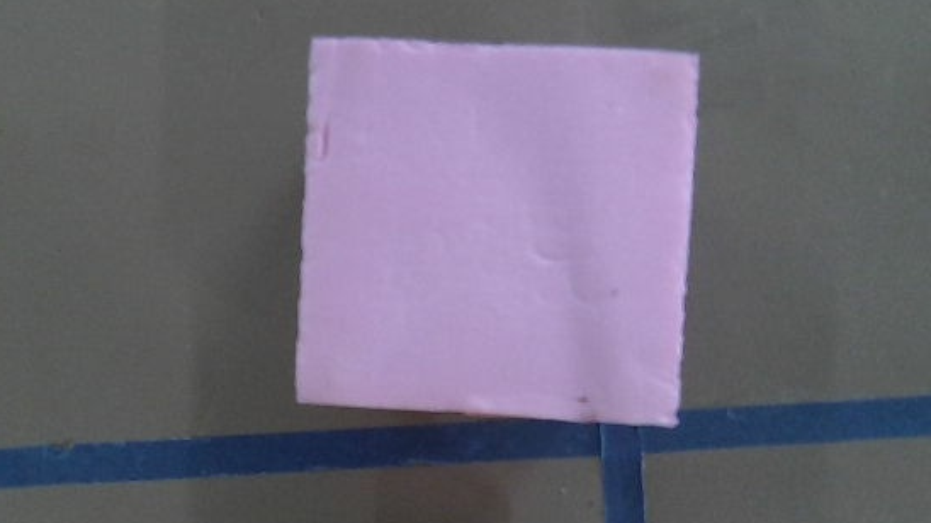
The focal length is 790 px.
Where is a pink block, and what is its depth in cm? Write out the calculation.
Position in the image: (498, 191)
Endpoints: (305, 218), (687, 240)
Size in the image = √((687 - 305)² + (240 - 218)²) = 383 px
True size ≈ 6.1 cm
Distance = focal length × true size / size in the image = 790 × 6.1 / 383 = 12.6 cm
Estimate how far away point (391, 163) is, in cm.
12.5
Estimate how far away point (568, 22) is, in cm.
18.2
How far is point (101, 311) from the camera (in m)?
0.187
